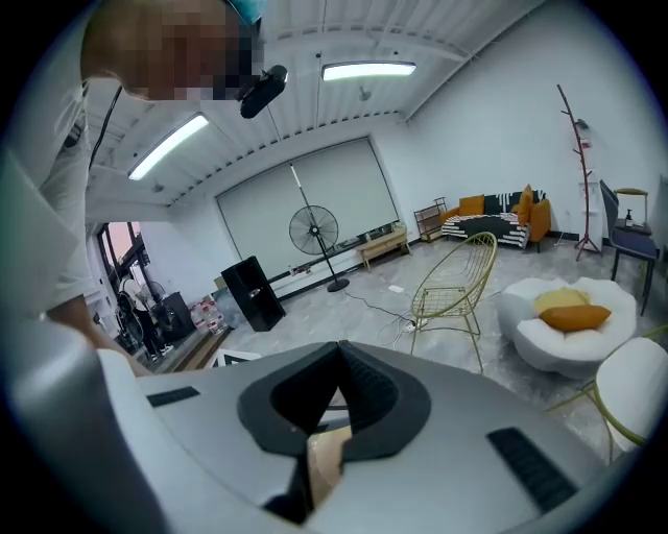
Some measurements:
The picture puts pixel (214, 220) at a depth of 2.66 m.
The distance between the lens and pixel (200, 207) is 2.55 m.
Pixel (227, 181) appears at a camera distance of 2.53 m.
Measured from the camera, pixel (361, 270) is 3.04 m away.
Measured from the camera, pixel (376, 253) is 2.89 m away.
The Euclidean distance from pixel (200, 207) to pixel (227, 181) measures 0.78 m.
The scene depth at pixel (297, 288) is 3.16 m.
